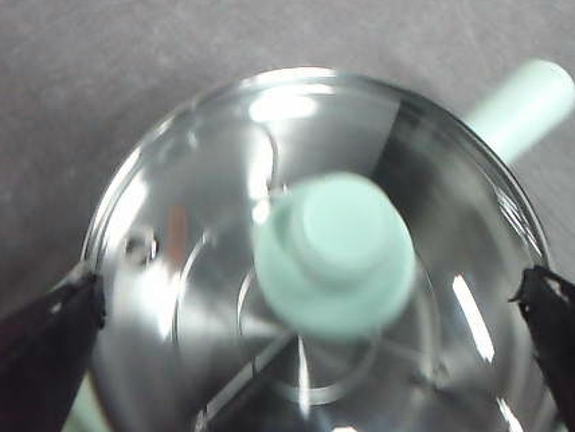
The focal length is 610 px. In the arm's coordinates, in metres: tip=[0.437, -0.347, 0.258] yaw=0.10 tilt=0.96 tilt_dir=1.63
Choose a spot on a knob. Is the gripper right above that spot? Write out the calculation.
Knob: pixel (335, 252)
Where the gripper would land: (300, 407)
Gap right in the image ≈ 0.006 m
Gap up in the image ≈ 0.023 m
Image right, in the arm's axes = (cos(yaw), sin(yaw)) = (cos(0.10), sin(0.10)) = (0.995, 0.100)
Image up, in the arm's axes = (-sin(yaw), cos(yaw)) = (-0.100, 0.995)
Move = gap right × image right + gap up × image up = 0.006 × (0.995, 0.100) + 0.023 × (-0.100, 0.995) = (0.004, 0.023) m
Target = tip + move = (0.437, -0.347) + (0.004, 0.023) = (0.441, -0.324) m
Distance to move = √(0.004² + 0.023²) = 0.023 m
Lined up (within 0.02 m)? 0.023 ≥ 0.02, so no
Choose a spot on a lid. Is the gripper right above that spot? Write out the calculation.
Lid: pixel (195, 224)
Where the gripper would land: (300, 407)
Gap right in the image ≈ -0.040 m
Gap up in the image ≈ 0.057 m
Image right, in the arm's axes = (cos(yaw), sin(yaw)) = (cos(0.10), sin(0.10)) = (0.995, 0.100)
Image up, in the arm's axes = (-sin(yaw), cos(yaw)) = (-0.100, 0.995)
Move = gap right × image right + gap up × image up = -0.040 × (0.995, 0.100) + 0.057 × (-0.100, 0.995) = (-0.045, 0.053) m
Target = tip + move = (0.437, -0.347) + (-0.045, 0.053) = (0.392, -0.294) m
Distance to move = √((-0.045)² + 0.053²) = 0.070 m
Lined up (within 0.02 m)? 0.070 ≥ 0.02, so no
